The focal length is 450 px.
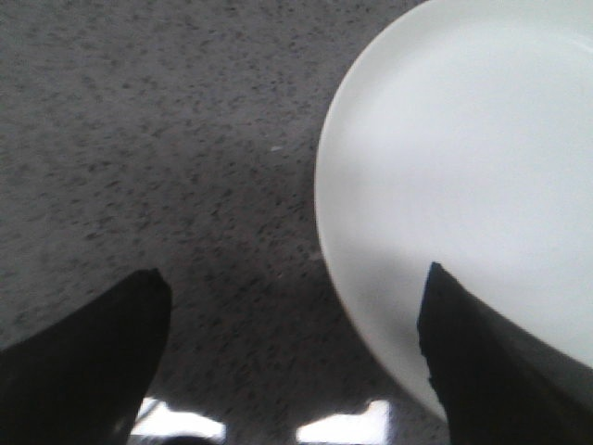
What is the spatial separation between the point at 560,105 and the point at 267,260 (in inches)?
5.93

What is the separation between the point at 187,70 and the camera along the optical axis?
8.23 inches

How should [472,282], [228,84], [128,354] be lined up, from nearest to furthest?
[128,354] → [472,282] → [228,84]

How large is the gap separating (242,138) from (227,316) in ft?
0.25

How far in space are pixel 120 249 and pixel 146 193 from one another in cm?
2.6

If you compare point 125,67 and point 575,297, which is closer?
point 575,297

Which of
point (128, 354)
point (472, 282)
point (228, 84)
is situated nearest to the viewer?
point (128, 354)

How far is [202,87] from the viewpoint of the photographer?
20.7cm

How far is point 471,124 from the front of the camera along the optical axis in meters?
0.20

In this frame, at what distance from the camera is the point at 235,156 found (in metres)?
0.20

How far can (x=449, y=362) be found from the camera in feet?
0.33

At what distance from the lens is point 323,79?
209 millimetres

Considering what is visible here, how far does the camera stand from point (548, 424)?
0.07 meters

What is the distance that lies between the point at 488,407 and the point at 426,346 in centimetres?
3.4

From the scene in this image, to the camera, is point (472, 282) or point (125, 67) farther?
point (125, 67)

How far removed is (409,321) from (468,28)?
13.9cm

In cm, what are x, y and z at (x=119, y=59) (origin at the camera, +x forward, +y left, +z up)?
(21.0, 8.2, 6.5)

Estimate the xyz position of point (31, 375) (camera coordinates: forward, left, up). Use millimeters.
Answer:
(68, 39, -26)

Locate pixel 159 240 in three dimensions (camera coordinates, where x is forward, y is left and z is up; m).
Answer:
(0.189, 0.057, -0.016)

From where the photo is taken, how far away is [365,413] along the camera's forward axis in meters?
0.17

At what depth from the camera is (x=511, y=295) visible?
18.7cm

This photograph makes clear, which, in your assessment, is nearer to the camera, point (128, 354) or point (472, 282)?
point (128, 354)

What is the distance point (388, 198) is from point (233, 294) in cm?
7.6
